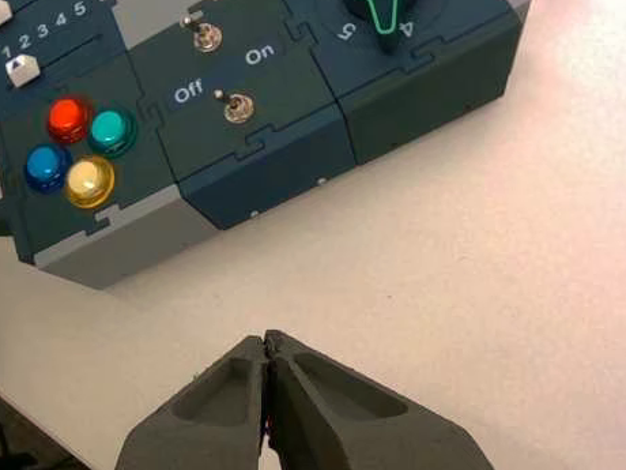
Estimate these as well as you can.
The camera is separated from the box located at (242,89) by 339 millimetres.
From the lens, the spot at pixel (204,213) is about 361 millimetres away.
The straight-line distance between the box located at (242,89) and the spot at pixel (498,181) is 173 millimetres.
Of the two, the spot at pixel (539,357) and the spot at pixel (149,269), the one nearest the camera is the spot at pixel (539,357).
The distance separating the spot at pixel (149,269) and the spot at pixel (57,432) is roughly 136 millimetres.
